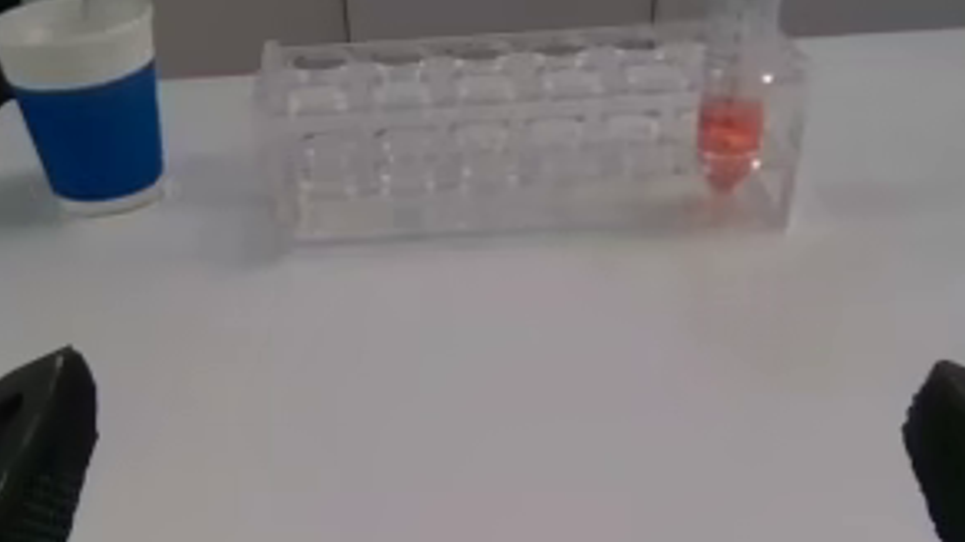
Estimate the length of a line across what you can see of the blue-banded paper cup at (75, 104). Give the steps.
Actual span ≈ 6.3 cm
Endpoints: (20, 109), (155, 98)
Apparent span = sqrt((155 - 20)^2 + (109 - 98)^2) = 135 px
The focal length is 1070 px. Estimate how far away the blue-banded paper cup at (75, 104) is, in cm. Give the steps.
Distance = focal length * actual span / apparent span = 1070 * 6.3 / 135 = 49.9 cm
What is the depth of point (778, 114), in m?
0.459
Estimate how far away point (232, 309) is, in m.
0.461
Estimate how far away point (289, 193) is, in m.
0.486
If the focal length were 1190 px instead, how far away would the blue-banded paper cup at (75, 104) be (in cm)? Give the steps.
Distance = focal length * actual span / apparent span = 1190 * 6.3 / 135 = 55.5 cm
